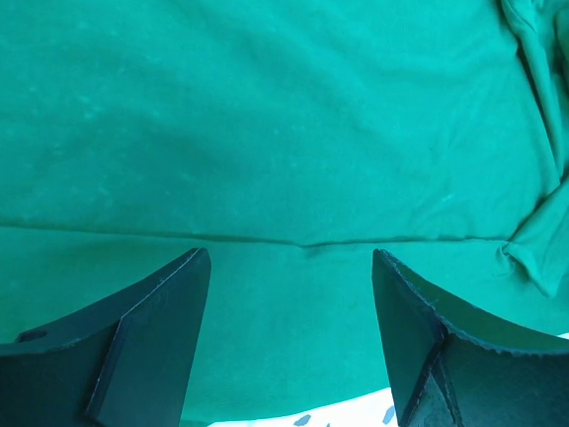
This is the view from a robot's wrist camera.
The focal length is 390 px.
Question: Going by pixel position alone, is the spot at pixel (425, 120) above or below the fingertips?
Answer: The spot at pixel (425, 120) appears above the fingertips in the image.

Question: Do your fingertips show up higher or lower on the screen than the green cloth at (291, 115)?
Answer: In the picture, the fingertips appear lower than the green cloth at (291, 115).

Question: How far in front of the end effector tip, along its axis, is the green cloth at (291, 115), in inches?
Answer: 3.8 inches in the pointing direction.

